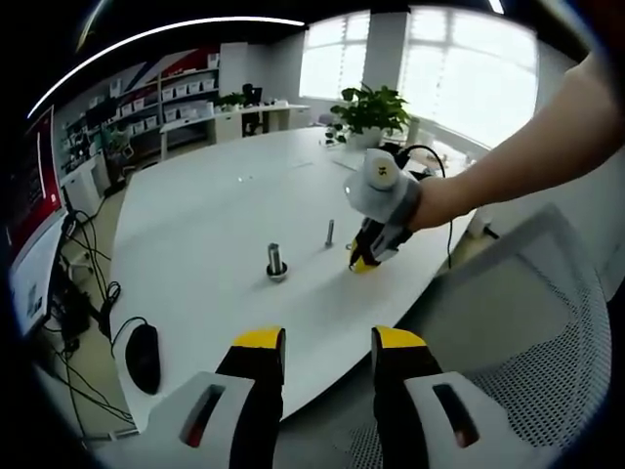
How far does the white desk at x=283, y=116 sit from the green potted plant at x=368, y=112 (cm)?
About 274.0cm.
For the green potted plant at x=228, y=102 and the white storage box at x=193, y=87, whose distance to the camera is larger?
The white storage box.
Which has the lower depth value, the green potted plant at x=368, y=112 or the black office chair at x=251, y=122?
The green potted plant.
